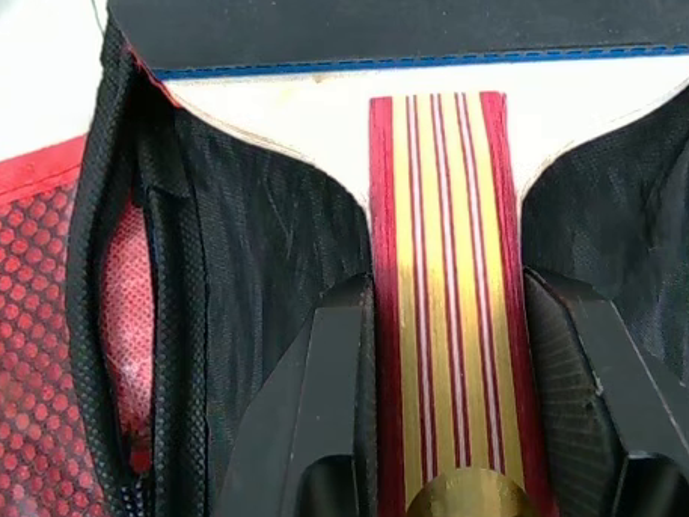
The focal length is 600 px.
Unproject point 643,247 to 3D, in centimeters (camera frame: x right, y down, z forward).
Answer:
(6.0, -0.2, 11.6)

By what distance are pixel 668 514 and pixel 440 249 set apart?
4.6cm

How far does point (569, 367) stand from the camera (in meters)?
0.072

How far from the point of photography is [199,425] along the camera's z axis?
118 millimetres

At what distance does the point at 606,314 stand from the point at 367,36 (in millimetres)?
71

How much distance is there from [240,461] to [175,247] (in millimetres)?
76

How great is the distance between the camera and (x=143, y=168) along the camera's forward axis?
0.452ft

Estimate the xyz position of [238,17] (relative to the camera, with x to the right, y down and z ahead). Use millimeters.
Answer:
(-21, -48, 118)

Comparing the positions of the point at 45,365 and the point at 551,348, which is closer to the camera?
the point at 551,348

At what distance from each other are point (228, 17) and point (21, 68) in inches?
3.59

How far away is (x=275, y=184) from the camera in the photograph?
0.133 meters

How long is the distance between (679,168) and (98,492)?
0.439 ft

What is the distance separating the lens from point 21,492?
126 millimetres

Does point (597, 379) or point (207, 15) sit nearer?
point (597, 379)

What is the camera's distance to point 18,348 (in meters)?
0.135

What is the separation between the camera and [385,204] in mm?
97

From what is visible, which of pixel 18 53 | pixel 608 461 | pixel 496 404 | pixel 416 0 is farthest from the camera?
pixel 18 53

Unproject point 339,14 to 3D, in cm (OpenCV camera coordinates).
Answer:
(-0.1, -4.8, 11.5)

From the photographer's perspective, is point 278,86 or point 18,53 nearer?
point 278,86

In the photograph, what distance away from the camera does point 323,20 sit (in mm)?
116

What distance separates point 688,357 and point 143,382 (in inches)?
4.19

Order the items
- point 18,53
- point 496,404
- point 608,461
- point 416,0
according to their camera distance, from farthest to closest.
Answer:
point 18,53, point 416,0, point 496,404, point 608,461

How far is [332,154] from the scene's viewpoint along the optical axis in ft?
0.351
